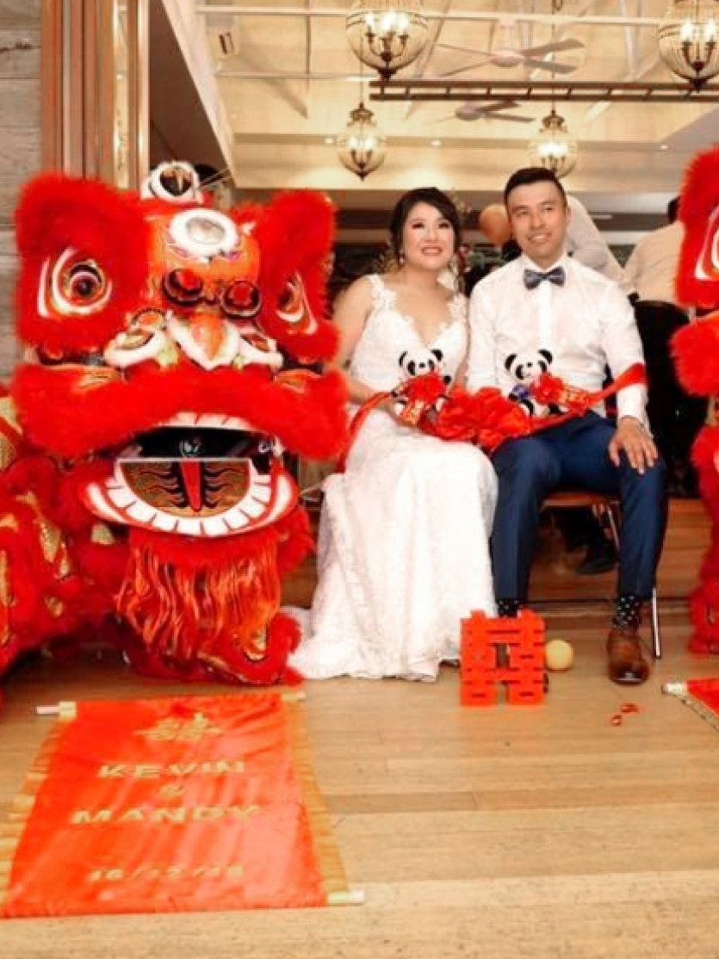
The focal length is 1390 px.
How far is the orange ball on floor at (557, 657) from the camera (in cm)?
336.7
